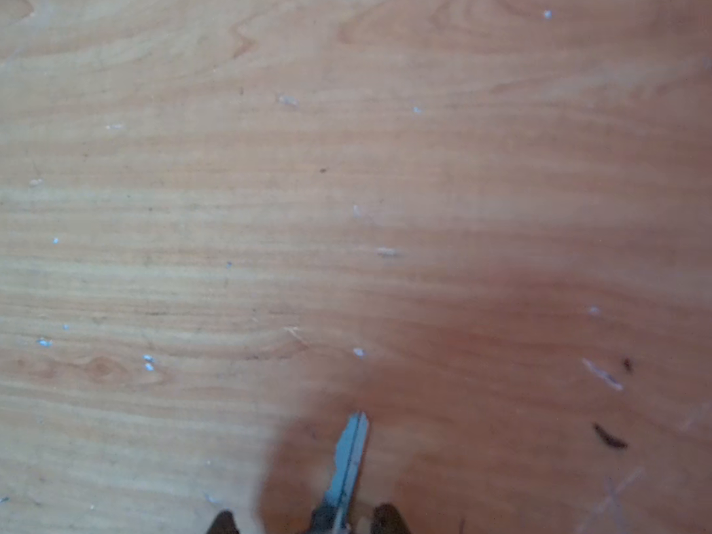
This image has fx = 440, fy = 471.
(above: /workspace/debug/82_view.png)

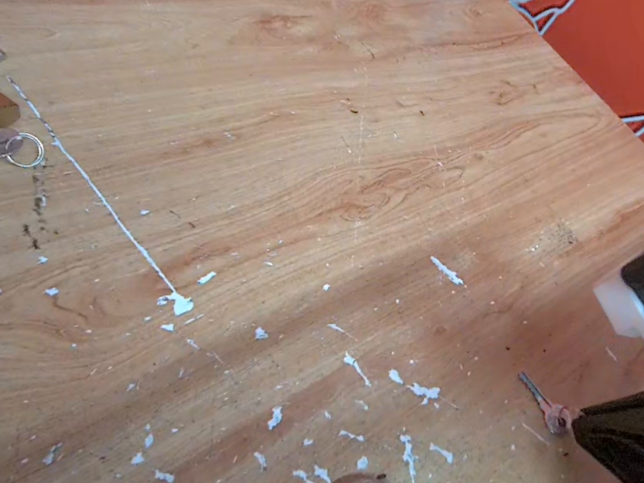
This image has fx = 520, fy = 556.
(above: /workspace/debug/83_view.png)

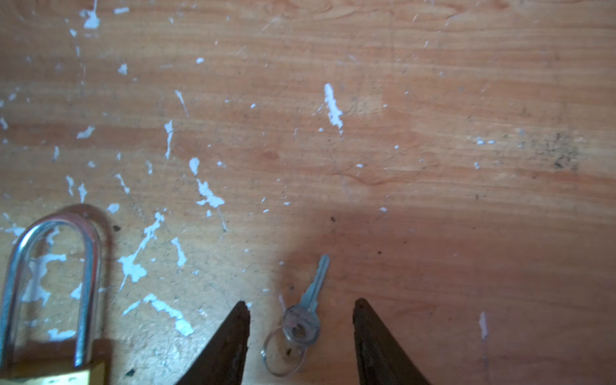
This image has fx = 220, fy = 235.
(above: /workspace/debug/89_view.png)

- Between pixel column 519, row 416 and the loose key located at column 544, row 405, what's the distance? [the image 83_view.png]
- 2.1cm
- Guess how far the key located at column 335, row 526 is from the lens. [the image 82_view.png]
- The depth is 9.8cm.
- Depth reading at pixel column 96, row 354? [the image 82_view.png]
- Depth: 11.8cm.
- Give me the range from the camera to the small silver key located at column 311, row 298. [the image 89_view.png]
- Approximately 12.1cm.
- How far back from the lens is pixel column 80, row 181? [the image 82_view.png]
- Maybe 13.0cm.
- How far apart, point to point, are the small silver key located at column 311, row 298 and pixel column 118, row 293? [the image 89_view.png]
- They're about 10.5cm apart.
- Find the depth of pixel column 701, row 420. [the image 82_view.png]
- Roughly 9.3cm from the viewpoint.
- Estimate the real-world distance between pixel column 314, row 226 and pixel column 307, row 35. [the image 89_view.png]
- roughly 11.8cm
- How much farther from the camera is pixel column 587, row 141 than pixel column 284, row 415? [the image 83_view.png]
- 24.5cm behind.
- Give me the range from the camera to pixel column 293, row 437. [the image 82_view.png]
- It's roughly 10.5cm from the lens.
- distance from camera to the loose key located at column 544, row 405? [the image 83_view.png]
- I'd estimate 31.6cm.
